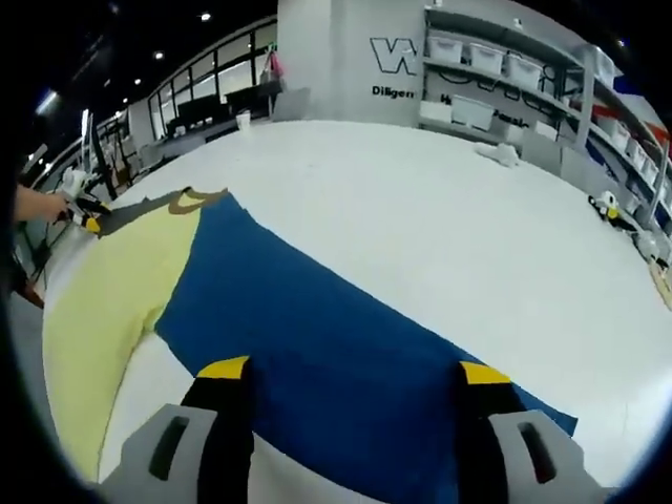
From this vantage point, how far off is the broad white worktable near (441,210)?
around 0.250 metres
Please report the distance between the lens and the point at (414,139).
around 0.559 metres
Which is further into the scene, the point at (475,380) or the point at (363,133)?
the point at (363,133)
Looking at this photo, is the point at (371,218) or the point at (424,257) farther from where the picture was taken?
the point at (371,218)
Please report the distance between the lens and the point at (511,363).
around 0.112 metres
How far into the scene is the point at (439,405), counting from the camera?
around 0.098 metres
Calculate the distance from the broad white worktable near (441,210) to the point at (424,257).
around 0.098 metres
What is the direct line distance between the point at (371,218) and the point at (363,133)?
around 0.478 metres
